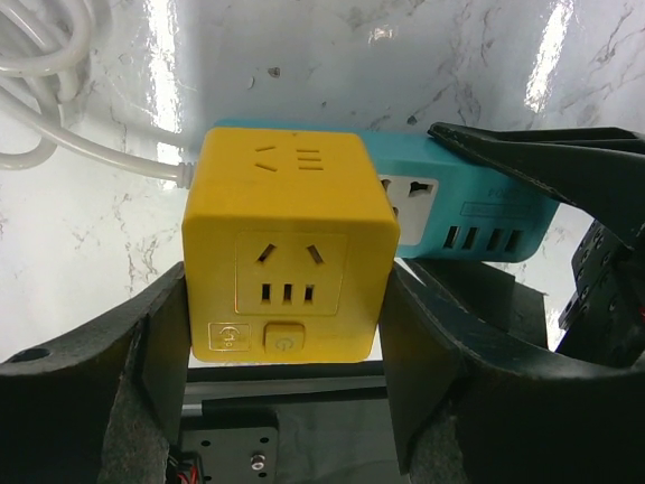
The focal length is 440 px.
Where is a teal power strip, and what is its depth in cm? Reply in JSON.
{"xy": [461, 210], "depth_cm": 19.0}
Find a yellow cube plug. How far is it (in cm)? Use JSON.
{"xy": [290, 226], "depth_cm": 11.6}
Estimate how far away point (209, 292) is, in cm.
12.5
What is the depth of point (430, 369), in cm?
9.4
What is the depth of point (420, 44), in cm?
19.8
